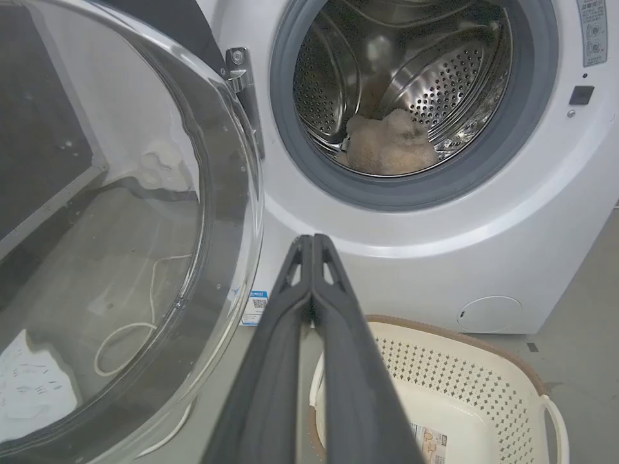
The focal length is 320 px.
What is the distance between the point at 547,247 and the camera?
470 millimetres

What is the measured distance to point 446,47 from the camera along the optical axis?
643 millimetres

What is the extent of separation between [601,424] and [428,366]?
30.4cm

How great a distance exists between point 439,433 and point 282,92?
57.3cm

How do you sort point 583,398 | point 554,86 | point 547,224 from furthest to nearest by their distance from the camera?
point 583,398 > point 547,224 > point 554,86

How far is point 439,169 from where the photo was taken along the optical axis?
0.49 meters

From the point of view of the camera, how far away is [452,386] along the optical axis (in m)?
0.54

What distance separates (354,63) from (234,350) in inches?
26.62

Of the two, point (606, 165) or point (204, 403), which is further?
point (204, 403)

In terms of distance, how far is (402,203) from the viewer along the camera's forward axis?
0.47m

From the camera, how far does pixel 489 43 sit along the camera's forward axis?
579mm

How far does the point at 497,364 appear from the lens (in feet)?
1.53

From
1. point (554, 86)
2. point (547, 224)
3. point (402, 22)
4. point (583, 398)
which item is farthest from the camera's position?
point (402, 22)

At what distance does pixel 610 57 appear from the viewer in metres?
0.32

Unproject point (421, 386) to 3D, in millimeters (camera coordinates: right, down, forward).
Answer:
(200, 277, 562)

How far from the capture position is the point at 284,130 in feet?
1.38

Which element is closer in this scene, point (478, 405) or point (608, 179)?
point (608, 179)

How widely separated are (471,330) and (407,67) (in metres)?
0.58

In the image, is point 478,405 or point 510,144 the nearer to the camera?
point 510,144

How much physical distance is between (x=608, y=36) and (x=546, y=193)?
19.5 cm

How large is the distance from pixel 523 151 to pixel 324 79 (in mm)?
474

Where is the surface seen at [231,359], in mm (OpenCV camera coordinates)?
(-158, 259, 648)

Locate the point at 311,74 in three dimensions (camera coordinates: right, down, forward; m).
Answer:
(0.005, -0.365, 0.718)
